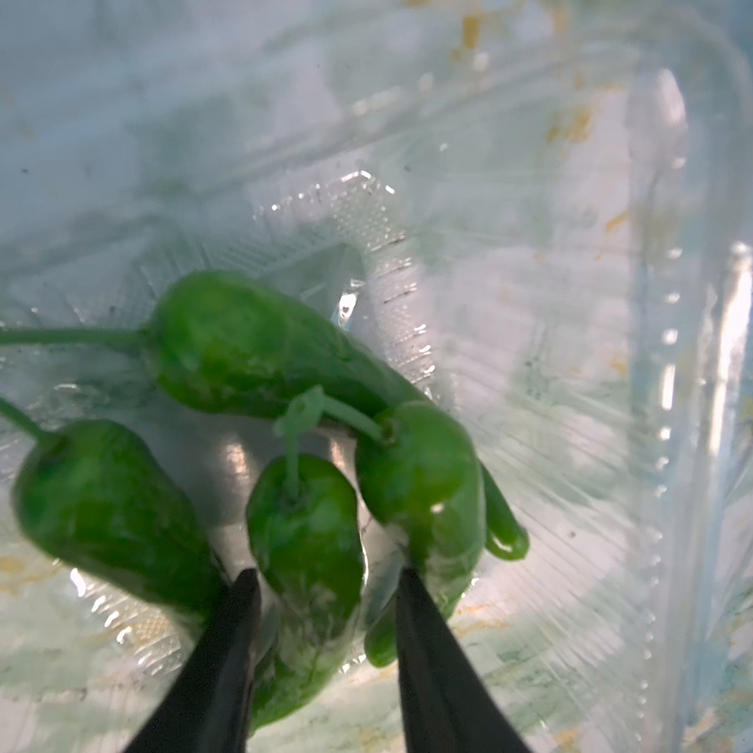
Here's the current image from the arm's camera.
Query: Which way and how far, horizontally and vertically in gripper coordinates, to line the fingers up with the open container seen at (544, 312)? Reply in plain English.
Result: The in-plane displacement from the gripper axis to the open container seen at (544, 312) amounts to 6cm right and 5cm up.
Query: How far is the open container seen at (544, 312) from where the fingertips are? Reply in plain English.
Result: The distance from the fingertips to the open container seen at (544, 312) is 9cm.
